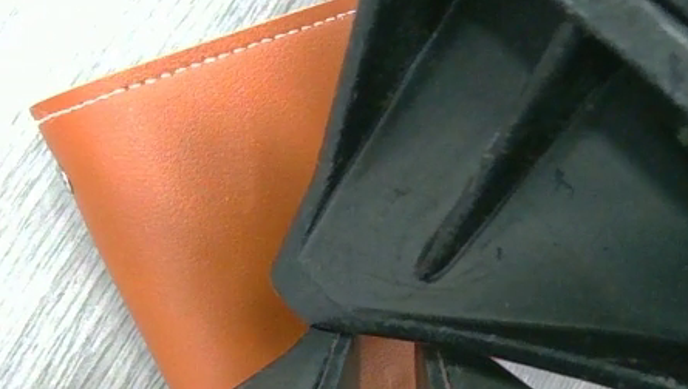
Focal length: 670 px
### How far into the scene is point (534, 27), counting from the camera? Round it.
8 cm or so.

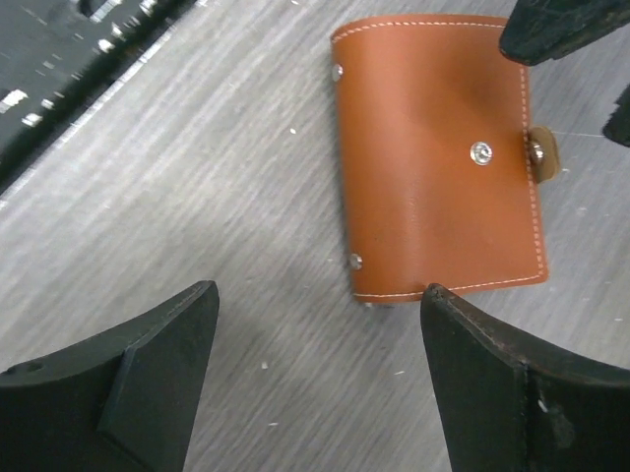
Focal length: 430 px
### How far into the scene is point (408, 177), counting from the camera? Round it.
15 cm or so.

